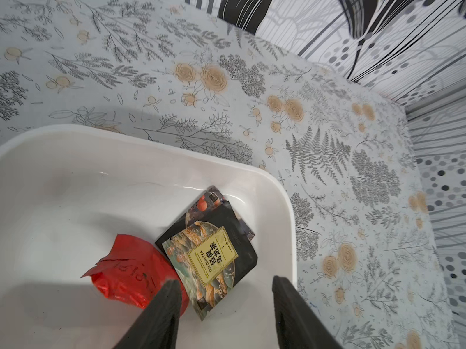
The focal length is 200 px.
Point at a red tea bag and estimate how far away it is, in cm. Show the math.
Pixel: (130, 275)
Endpoints: (125, 302), (164, 257)
Apparent size = √((164 − 125)² + (302 − 257)²) = 60 px
Physical size ≈ 4.7 cm
Depth = focal length × physical size / apparent size = 200 × 4.7 / 60 = 15.7 cm
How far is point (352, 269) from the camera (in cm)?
30.5
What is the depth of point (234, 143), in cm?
27.3
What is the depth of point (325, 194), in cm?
31.9
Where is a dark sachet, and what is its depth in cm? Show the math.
Pixel: (211, 253)
Endpoints: (194, 223), (229, 290)
Apparent size = √((229 − 194)² + (290 − 223)²) = 76 px
Physical size ≈ 7.6 cm
Depth = focal length × physical size / apparent size = 200 × 7.6 / 76 = 20.0 cm
